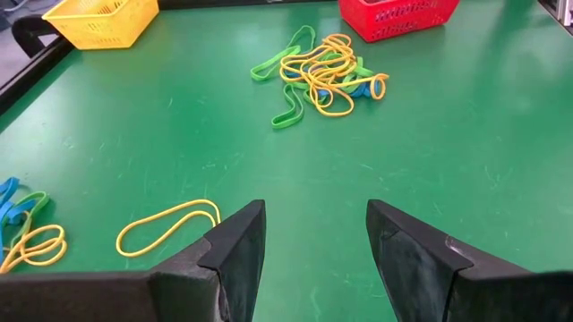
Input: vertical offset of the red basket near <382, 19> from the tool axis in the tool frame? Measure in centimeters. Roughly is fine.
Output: You'd move 10 centimeters up.
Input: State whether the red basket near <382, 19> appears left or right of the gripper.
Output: The answer is right.
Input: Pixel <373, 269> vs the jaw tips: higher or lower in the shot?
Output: Pixel <373, 269> is lower in the shot.
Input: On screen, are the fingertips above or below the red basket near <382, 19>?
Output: The fingertips appear below the red basket near <382, 19> in the image.
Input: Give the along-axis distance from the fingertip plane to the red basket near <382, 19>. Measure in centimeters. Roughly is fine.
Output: 31 centimeters from the fingertips.
